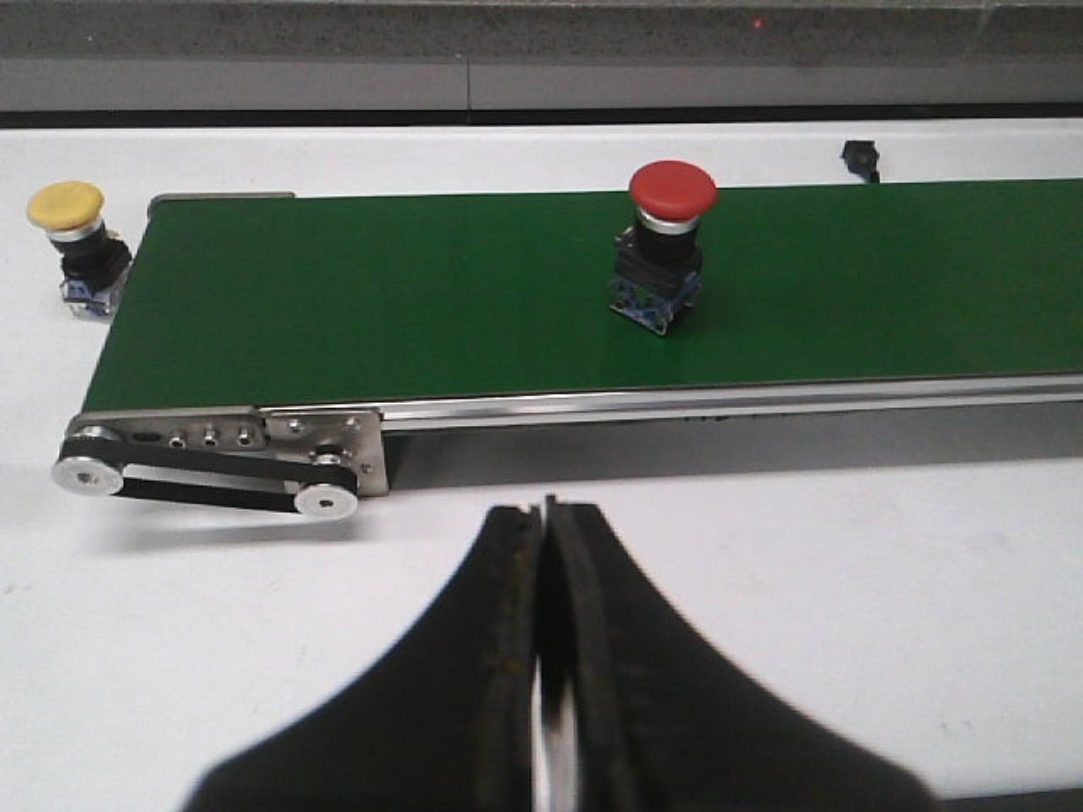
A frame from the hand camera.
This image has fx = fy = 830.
> Grasp planning: width of the red button at x=670, y=190?
Somewhere near 4 cm.
> Could you figure out which of the yellow button at x=70, y=203 and the red button at x=670, y=190 is farther away?
The yellow button, by depth.
